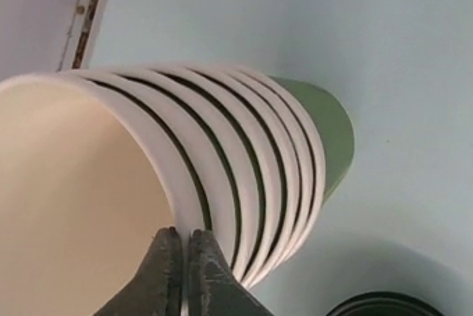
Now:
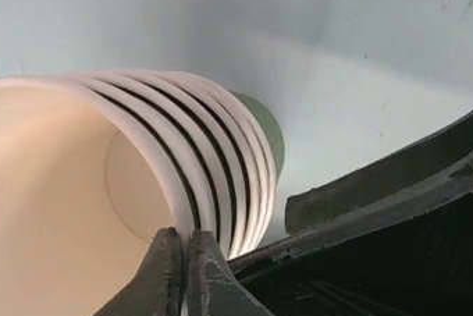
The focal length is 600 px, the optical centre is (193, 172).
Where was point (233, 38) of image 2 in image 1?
[366, 59]
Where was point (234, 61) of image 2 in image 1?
[365, 83]
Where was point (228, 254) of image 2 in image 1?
moved
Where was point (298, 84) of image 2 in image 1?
[430, 111]
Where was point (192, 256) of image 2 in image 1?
on the gripper
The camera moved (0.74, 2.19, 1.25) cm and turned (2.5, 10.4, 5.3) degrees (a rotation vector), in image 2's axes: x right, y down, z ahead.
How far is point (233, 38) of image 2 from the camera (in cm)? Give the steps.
In image 1: (366, 59)
Lens distortion: small
With the camera's turn undone = (366, 59) rotated by (-2.5, -10.4, -5.3) degrees = (243, 79)
Shift in y = 79 - 38 = 41 px
Pixels from centre = 79 - 172 = -93 px
Depth = (focal length * move down - pixels from centre * move ahead) / shift = (600 * 2.19 - (-93) * 1.25) / 41 = (1314 - (-116.25)) / 41 = 1430.25 / 41 = 34.9 cm
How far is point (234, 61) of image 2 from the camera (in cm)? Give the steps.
In image 1: (365, 83)
Lens distortion: small
With the camera's turn undone = (365, 83) rotated by (-2.5, -10.4, -5.3) degrees = (244, 102)
Shift in y = 102 - 61 = 41 px
Pixels from centre = 102 - 172 = -70 px
Depth = (focal length * move down - pixels from centre * move ahead) / shift = (600 * 2.19 - (-70) * 1.25) / 41 = (1314 - (-87.5)) / 41 = 1401.5 / 41 = 34.2 cm
